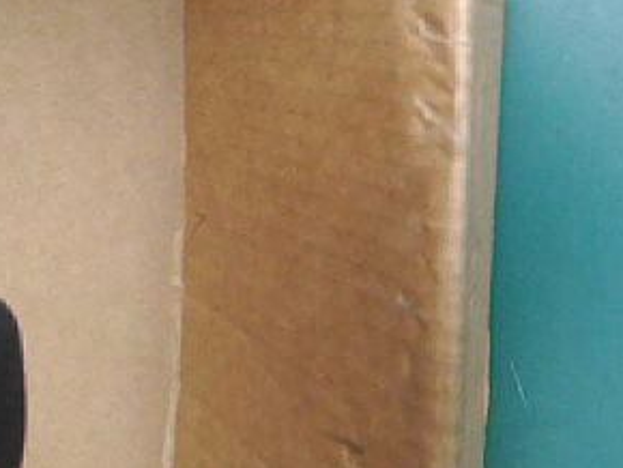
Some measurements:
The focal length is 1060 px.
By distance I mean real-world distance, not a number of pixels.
As the crow flies, pixel x=80, y=16 to pixel x=106, y=378 is 92 millimetres.
Looking through the camera, pixel x=106, y=378 is about 278 millimetres away.
By my estimate, pixel x=181, y=157 is 264 millimetres from the camera.
